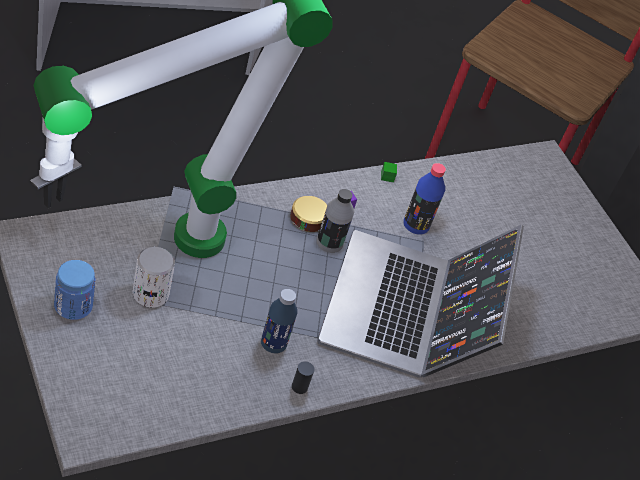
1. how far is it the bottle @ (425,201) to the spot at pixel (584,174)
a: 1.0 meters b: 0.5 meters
a: 1.0 meters
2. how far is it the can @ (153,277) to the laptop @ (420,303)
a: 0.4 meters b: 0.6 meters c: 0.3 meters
b: 0.6 meters
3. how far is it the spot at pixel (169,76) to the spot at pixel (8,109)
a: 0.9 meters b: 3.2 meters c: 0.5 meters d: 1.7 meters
d: 1.7 meters
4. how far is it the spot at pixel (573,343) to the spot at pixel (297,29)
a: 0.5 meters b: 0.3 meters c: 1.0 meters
c: 1.0 meters
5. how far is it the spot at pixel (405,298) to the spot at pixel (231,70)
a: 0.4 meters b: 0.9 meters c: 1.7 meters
c: 1.7 meters
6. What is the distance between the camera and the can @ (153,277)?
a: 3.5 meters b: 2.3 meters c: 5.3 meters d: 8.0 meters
b: 2.3 meters
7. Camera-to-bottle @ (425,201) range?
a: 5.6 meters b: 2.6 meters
b: 2.6 meters
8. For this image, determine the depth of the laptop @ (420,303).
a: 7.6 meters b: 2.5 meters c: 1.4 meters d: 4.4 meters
b: 2.5 meters
